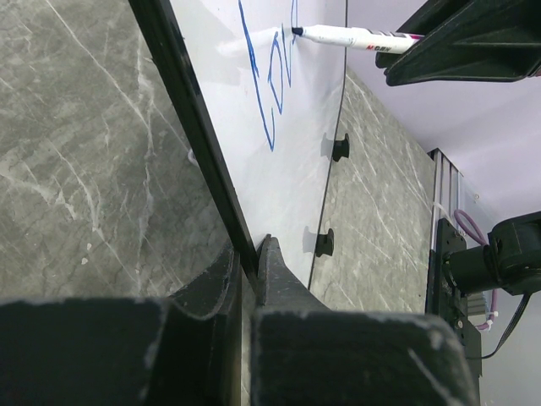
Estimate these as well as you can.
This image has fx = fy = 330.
- camera distance: pixel (468, 56) less than pixel (531, 226)? Answer yes or no.
- Yes.
- how far away is pixel (276, 66) from pixel (468, 56)
- 11.4 centimetres.
- Would you say pixel (229, 14) sits under 4.9 centimetres away from the camera? Answer yes or no.
- No.
